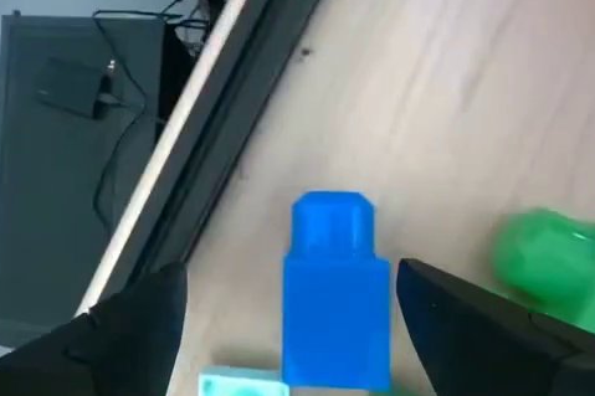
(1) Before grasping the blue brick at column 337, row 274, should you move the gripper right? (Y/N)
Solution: Y
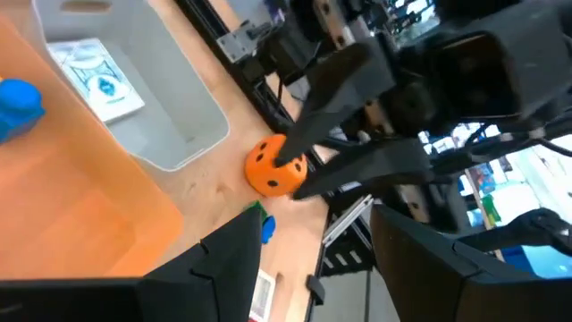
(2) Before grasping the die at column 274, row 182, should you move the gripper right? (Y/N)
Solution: N
